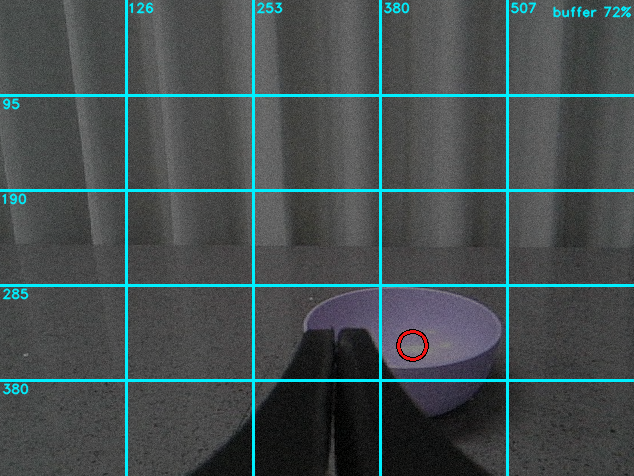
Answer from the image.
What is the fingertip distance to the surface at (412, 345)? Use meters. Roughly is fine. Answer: ~0.33 metres.
